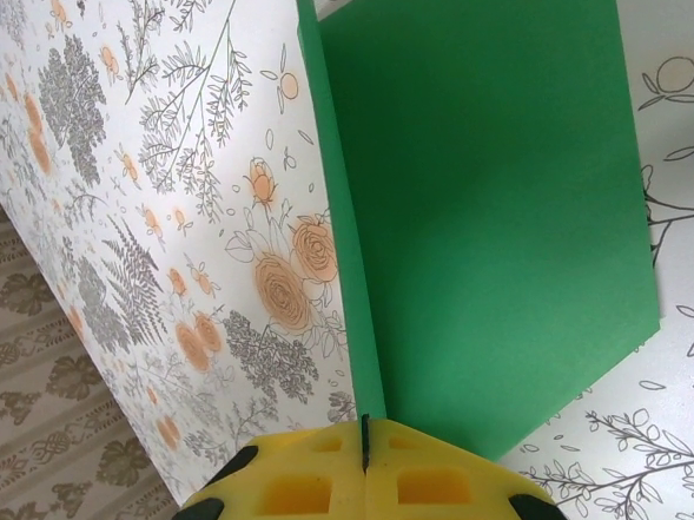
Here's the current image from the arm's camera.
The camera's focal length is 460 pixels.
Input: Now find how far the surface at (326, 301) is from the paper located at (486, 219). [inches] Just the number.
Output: 3.7
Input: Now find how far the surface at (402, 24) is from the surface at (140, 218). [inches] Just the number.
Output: 9.6
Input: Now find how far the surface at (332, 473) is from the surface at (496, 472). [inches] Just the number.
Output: 1.0
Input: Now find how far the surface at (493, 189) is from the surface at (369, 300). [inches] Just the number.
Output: 2.3
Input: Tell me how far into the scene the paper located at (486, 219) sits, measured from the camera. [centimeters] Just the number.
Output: 12.6
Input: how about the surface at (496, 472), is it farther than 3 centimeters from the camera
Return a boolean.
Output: true
